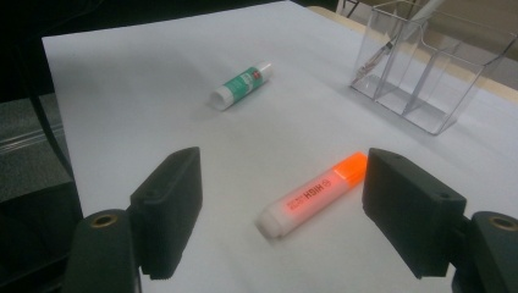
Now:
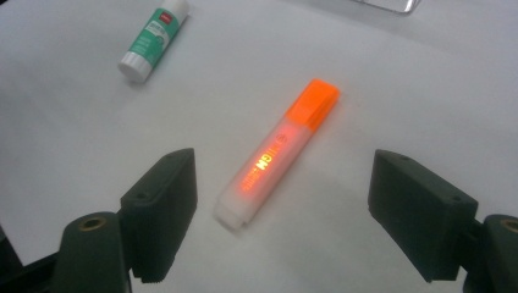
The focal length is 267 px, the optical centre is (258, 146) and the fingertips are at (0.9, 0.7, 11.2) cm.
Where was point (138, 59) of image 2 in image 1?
[228, 93]
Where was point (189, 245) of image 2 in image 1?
[226, 248]
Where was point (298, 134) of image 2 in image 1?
[339, 185]
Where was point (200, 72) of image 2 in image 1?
[269, 119]
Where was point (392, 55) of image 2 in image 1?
[419, 158]
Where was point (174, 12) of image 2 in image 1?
[262, 74]
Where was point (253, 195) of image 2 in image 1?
[295, 215]
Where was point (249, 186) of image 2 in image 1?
[294, 206]
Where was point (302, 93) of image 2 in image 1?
[347, 158]
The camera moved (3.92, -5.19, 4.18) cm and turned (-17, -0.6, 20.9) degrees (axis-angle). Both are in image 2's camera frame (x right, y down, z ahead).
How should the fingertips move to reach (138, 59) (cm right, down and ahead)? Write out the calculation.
Match in image 1: (228, 93)
Lens distortion: small
Without the rotation = (228, 93) rotated by (17, 0.6, -20.9) degrees = (194, 21)
Parallax in x = 194 - 138 = 56 px
Pixels from centre = 194 - 258 = -64 px
Depth = (focal length * move right - pixels from centre * move ahead) / parallax = (267 * 3.92 - (-64) * 4.18) / 56 = (1046.64 - (-267.52)) / 56 = 1314.16 / 56 = 23.5 cm
Right of the camera = (x - centre x) * depth / focal length = (138 - 258) * 23.5 / 267 = -10.6 cm
Down from the camera = (y - centre y) * depth / focal length = (59 - 146) * 23.5 / 267 = -7.7 cm
From the fingertips = (right, down, depth) - fingertips = (-10.6, -7.7, 23.5) - (0.9, 0.7, 11.2) = (-11.5, -8.4, 12.3) cm
Would closing now pinch that exact spot? no
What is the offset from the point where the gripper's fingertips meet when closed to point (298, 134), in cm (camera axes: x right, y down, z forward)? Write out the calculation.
Match in image 1: (339, 185)
Lens distortion: small
Without the rotation = (339, 185) rotated by (17, 0.6, -20.9) degrees = (338, 74)
Parallax in y = 74 - 134 = -60 px
Pixels from centre = 74 - 146 = -72 px
Depth = (focal length * move down - pixels from centre * move ahead) / parallax = (267 * (-5.19) - (-72) * 4.18) / (-60) = (-1385.73 - (-300.96)) / (-60) = -1084.77 / (-60) = 18.1 cm
Right of the camera = (x - centre x) * depth / focal length = (298 - 258) * 18.1 / 267 = 2.7 cm
Down from the camera = (y - centre y) * depth / focal length = (134 - 146) * 18.1 / 267 = -0.8 cm
From the fingertips = (right, down, depth) - fingertips = (2.7, -0.8, 18.1) - (0.9, 0.7, 11.2) = (1.8, -1.5, 6.9) cm
Would closing now pinch that exact spot? no
